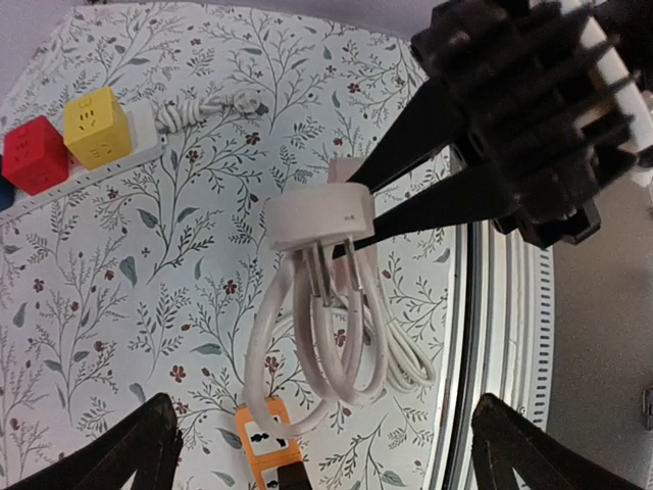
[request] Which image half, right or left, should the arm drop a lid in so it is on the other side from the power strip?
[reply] right
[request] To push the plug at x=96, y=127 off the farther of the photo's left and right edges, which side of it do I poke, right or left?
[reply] left
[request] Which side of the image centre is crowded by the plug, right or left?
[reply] left
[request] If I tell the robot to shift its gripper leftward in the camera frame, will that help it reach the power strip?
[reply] yes
